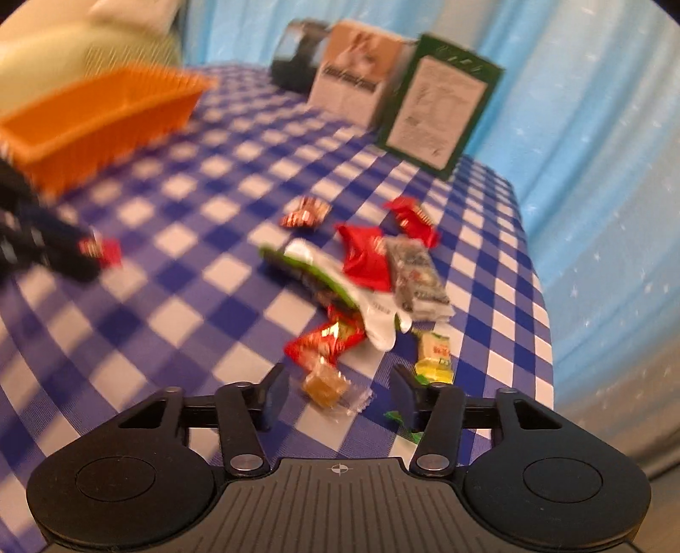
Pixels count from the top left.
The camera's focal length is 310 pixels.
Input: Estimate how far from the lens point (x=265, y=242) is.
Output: 244 mm
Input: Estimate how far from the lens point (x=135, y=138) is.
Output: 281 mm
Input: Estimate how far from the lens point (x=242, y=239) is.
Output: 238 mm
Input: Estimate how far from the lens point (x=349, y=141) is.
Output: 430 mm
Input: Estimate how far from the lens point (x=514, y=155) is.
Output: 592 mm
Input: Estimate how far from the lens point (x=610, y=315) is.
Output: 580 mm
